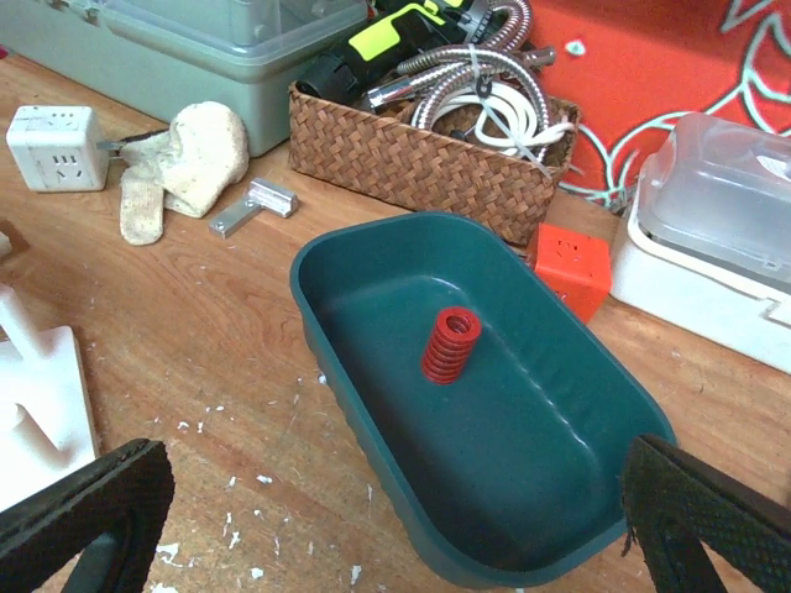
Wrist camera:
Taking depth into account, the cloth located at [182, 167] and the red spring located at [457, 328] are 28.1 centimetres apart.
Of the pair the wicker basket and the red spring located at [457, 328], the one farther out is the wicker basket.
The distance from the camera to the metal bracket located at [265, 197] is 44.1 centimetres.
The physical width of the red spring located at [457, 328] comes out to 2.8 centimetres.
